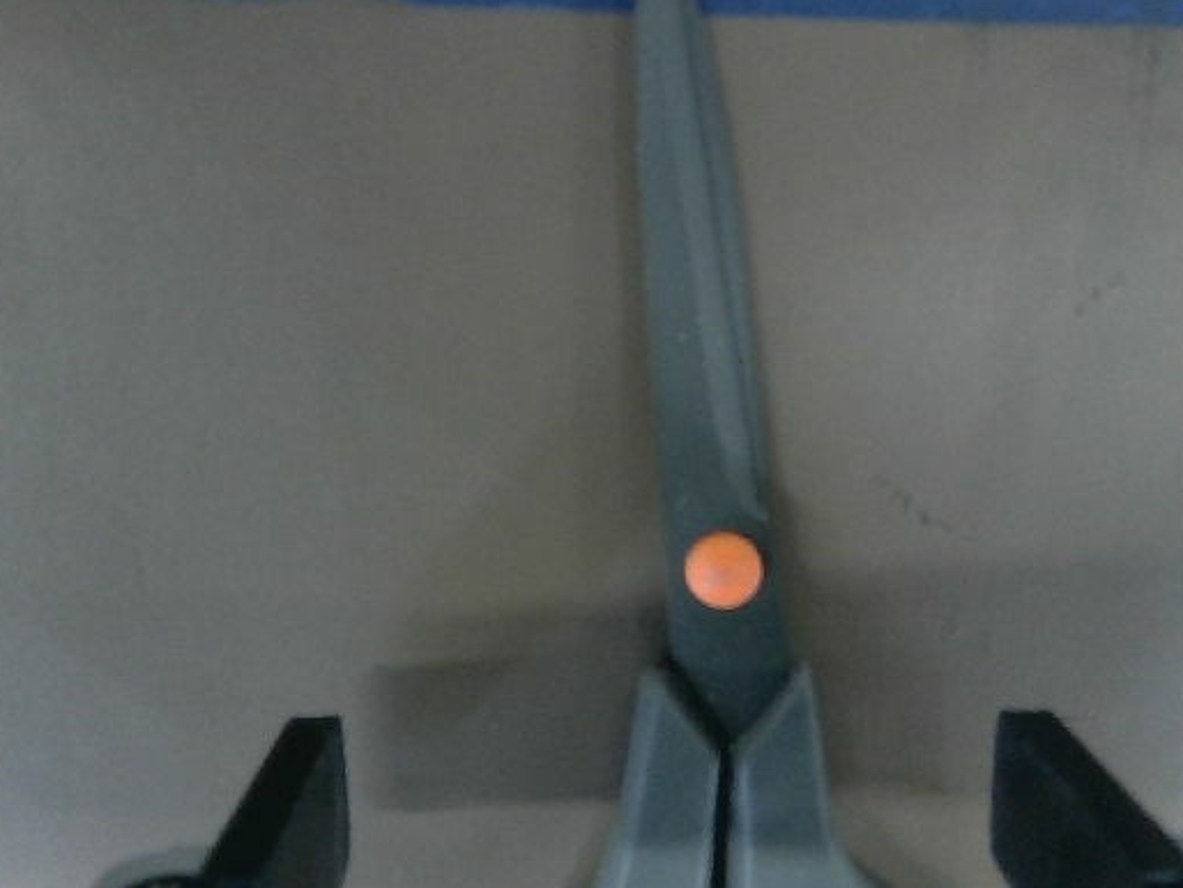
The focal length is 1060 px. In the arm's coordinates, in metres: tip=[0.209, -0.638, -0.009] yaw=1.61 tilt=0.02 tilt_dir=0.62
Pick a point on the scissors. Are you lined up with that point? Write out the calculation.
Scissors: at (728, 886)
Spot straight below the gripper: (661, 822)
Error right in the image ≈ 0.009 m
Error up in the image ≈ -0.003 m
Image right, in the arm's axes = (cos(yaw), sin(yaw)) = (cos(1.61), sin(1.61)) = (-0.039, 0.999)
Image up, in the arm's axes = (-sin(yaw), cos(yaw)) = (-0.999, -0.039)
Move = error right × image right + error up × image up = 0.009 × (-0.039, 0.999) + (-0.003) × (-0.999, -0.039) = (0.003, 0.009) m
Target = tip + move = (0.209, -0.638) + (0.003, 0.009) = (0.212, -0.629) m
Distance to move = √(0.003² + 0.009²) = 0.009 m
Lined up (within 0.02 m)? 0.009 < 0.02, so yes
